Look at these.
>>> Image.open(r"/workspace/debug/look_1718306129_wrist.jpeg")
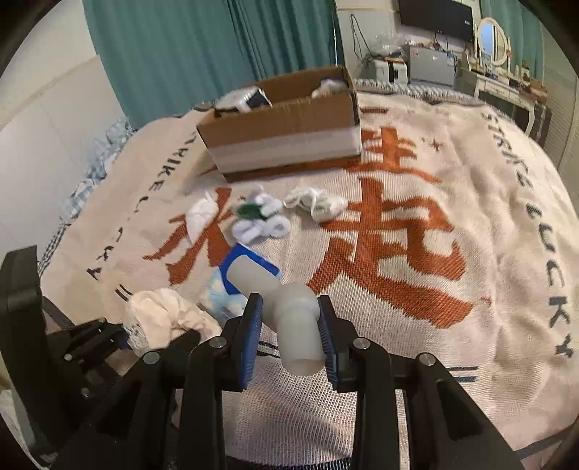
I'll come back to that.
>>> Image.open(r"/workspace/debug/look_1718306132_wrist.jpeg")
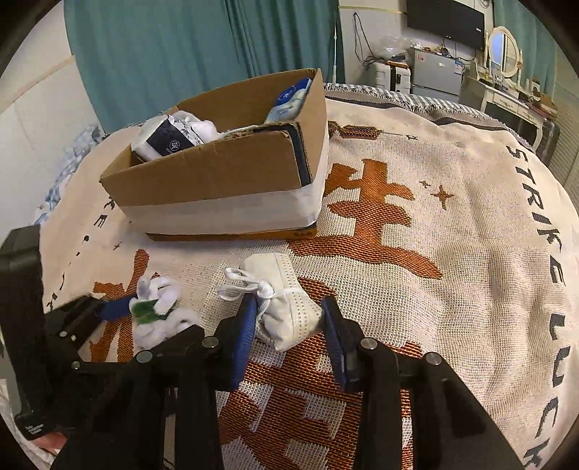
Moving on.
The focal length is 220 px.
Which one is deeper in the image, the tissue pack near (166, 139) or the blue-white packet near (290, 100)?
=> the blue-white packet
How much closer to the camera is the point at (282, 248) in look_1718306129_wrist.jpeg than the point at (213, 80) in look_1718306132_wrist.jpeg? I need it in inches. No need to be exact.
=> 42 in
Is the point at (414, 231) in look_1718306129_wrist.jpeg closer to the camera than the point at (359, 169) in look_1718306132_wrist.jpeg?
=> yes
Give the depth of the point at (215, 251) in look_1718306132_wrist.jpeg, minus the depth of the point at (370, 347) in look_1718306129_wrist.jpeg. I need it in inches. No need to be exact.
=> 5 in
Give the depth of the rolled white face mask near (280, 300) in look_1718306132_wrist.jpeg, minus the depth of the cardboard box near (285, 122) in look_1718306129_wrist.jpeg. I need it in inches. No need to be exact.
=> -5 in
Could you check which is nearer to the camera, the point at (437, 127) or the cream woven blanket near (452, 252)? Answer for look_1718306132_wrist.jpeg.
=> the cream woven blanket near (452, 252)
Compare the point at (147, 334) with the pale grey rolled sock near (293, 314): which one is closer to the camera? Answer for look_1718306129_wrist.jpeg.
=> the pale grey rolled sock near (293, 314)
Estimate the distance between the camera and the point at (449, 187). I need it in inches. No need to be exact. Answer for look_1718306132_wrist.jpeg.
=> 8 in
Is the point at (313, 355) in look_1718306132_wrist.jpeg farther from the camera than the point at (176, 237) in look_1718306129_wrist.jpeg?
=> no
